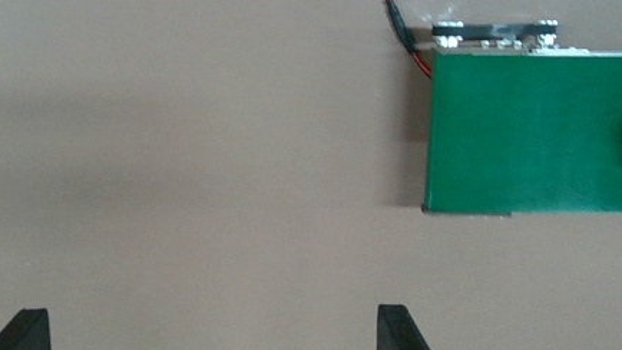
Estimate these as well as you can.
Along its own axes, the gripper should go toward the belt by 28 cm to the right and 1 cm up.
